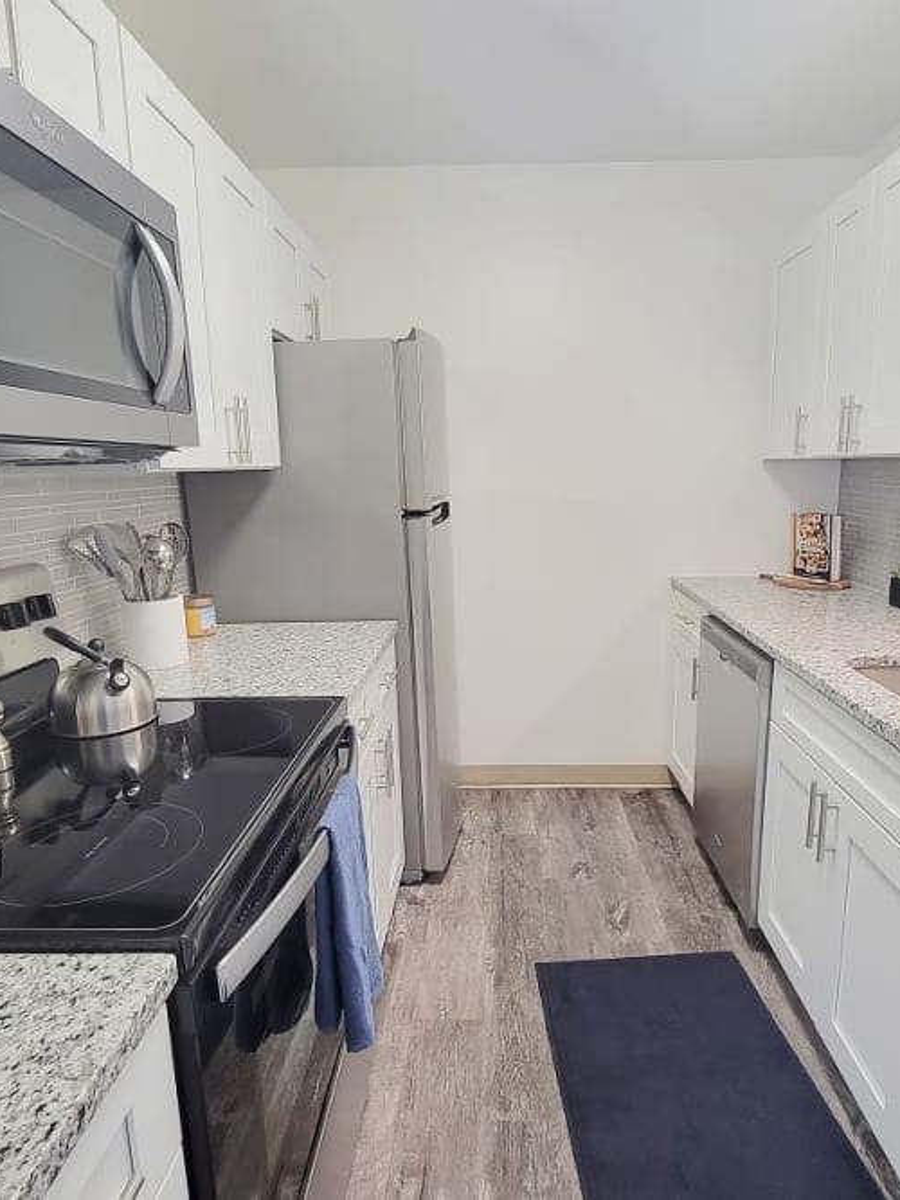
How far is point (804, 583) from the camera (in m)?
2.779
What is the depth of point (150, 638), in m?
1.756
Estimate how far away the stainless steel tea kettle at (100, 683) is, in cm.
131.2
